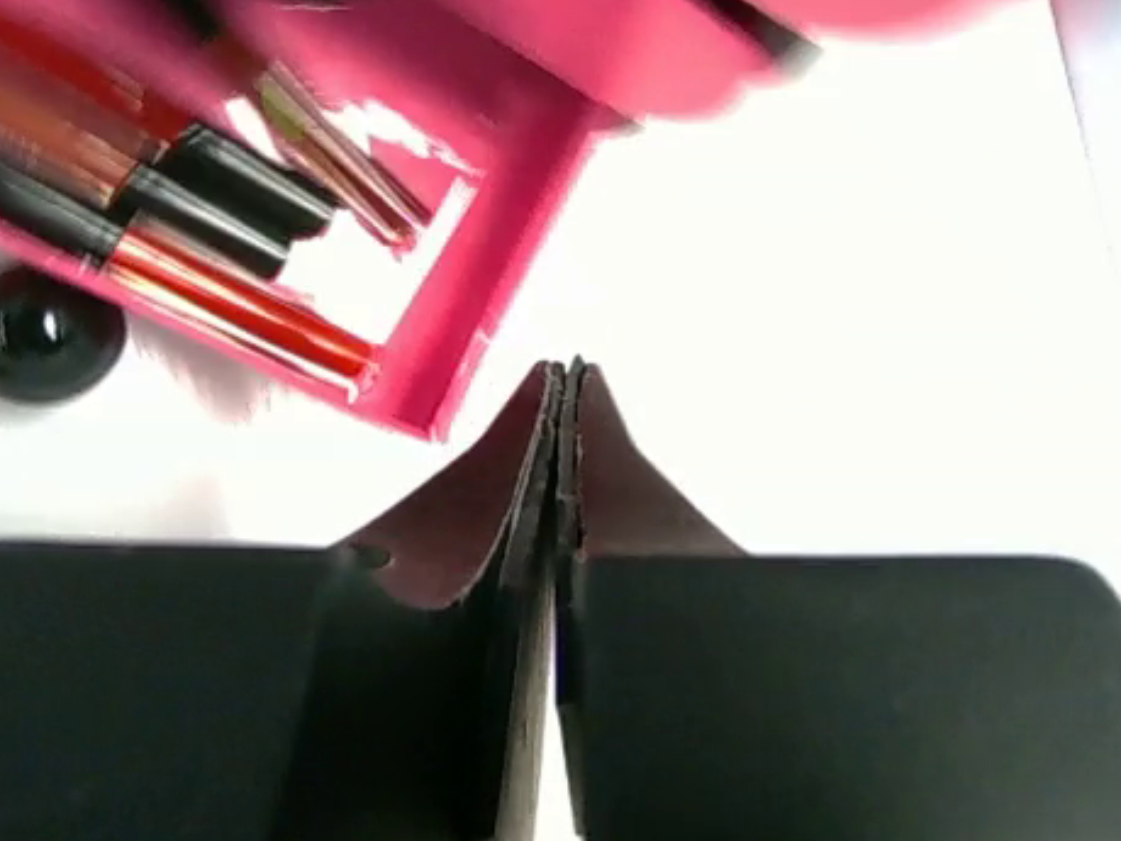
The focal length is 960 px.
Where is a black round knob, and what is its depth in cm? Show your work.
Position in the image: (40, 340)
Opposite edges: (10, 401), (62, 283)
Span in the image = √((62 − 10)² + (401 − 283)²) = 129 px
Physical span ≈ 2.7 cm
Depth = focal length × physical span / span in the image = 960 × 2.7 / 129 = 20.1 cm
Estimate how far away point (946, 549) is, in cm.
35.0
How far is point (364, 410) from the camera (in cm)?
23.6
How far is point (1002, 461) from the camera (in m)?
0.37
